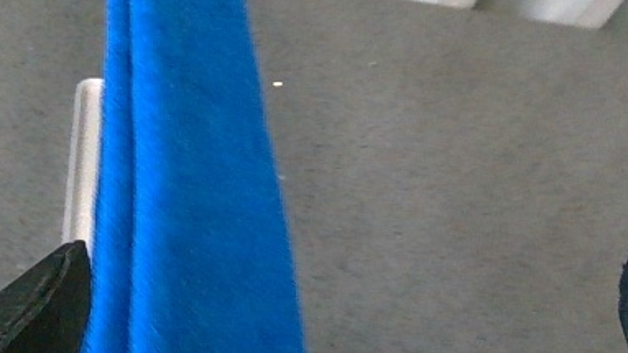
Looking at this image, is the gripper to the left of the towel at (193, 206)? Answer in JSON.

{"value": false}

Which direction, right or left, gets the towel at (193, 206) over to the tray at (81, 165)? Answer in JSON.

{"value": "left"}

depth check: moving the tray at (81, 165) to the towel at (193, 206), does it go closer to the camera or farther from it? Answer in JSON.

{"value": "closer"}

